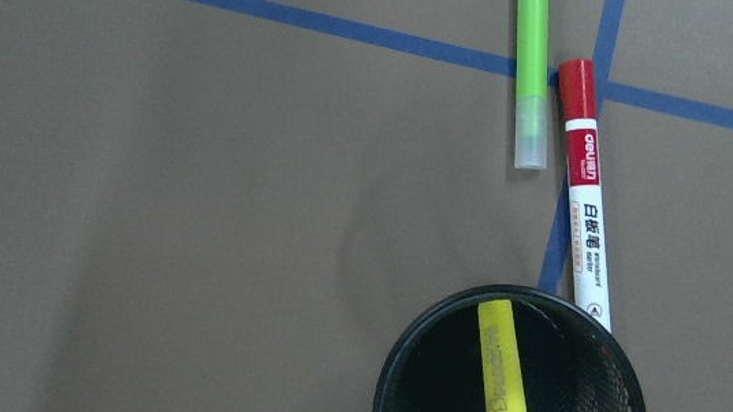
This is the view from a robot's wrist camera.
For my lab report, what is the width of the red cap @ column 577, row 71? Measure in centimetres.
1.6 centimeters

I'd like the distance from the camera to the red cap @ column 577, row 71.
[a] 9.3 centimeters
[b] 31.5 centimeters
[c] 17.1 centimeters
b

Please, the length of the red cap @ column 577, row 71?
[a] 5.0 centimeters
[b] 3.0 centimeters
b

